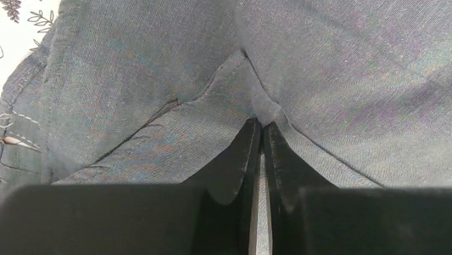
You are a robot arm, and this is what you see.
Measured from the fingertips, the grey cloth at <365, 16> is 6 cm away.
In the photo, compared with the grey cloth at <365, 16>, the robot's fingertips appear lower.
